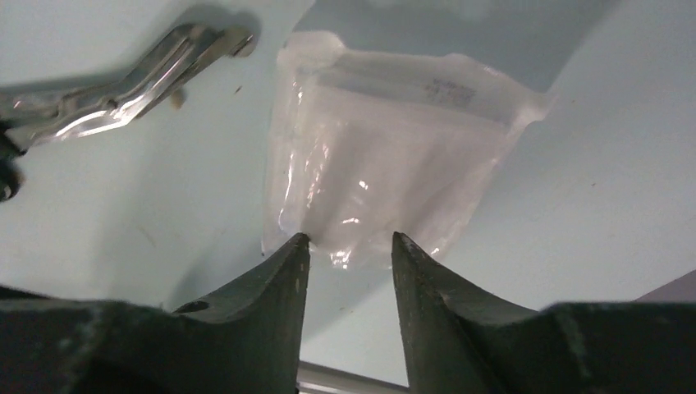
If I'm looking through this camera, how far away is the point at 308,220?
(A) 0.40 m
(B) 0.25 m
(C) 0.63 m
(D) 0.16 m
(D) 0.16 m
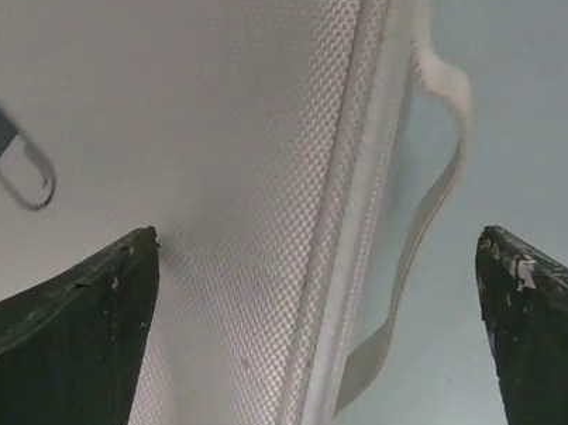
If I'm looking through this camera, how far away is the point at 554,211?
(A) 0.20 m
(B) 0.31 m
(A) 0.20 m
